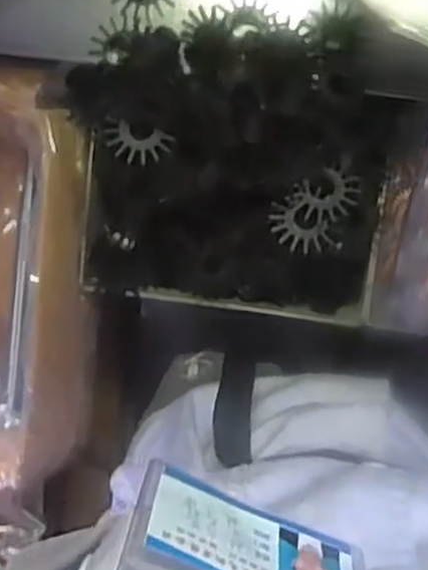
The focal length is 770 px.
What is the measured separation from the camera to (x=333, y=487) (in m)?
0.379

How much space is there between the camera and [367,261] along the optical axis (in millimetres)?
555

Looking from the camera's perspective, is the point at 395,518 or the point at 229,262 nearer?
the point at 395,518

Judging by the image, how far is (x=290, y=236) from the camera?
20.80 inches

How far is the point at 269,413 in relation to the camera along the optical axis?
560 mm

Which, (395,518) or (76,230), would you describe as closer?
(395,518)

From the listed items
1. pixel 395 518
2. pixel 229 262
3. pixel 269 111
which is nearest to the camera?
pixel 395 518

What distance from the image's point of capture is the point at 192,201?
1.730 ft

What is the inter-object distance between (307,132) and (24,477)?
1.062 ft

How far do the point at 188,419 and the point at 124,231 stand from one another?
0.476 ft

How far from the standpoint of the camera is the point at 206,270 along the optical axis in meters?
0.557

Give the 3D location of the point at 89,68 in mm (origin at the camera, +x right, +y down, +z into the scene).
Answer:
(-84, -146, 515)

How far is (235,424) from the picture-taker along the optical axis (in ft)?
1.612

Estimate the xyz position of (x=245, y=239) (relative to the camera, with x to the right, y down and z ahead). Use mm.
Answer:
(23, -33, 545)

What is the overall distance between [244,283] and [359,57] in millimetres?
183

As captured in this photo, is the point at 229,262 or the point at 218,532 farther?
the point at 229,262

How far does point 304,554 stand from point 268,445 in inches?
7.67

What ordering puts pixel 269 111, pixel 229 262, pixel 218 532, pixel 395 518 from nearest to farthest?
pixel 218 532 → pixel 395 518 → pixel 269 111 → pixel 229 262

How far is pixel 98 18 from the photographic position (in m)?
0.514

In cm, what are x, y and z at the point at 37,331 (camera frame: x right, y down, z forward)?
(-12.3, 3.2, 55.6)

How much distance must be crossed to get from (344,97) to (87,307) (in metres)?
0.247

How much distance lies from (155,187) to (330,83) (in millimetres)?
144

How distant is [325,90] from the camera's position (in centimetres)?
48.7
